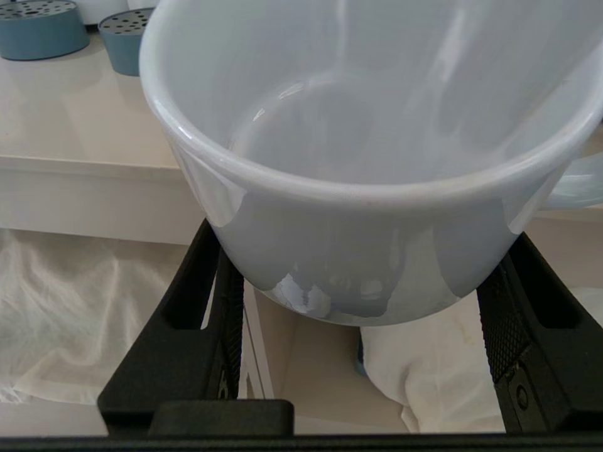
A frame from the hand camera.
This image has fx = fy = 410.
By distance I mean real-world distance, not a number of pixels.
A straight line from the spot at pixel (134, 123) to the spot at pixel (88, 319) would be 43 cm long.
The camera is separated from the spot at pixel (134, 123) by 42 cm.
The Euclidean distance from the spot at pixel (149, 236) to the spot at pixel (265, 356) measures 24 cm.
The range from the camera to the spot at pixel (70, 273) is 69 cm.
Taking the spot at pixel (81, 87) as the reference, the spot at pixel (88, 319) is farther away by 21 cm.
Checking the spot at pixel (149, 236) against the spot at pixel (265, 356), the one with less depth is the spot at pixel (149, 236).
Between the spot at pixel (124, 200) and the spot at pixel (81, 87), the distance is 19 cm.
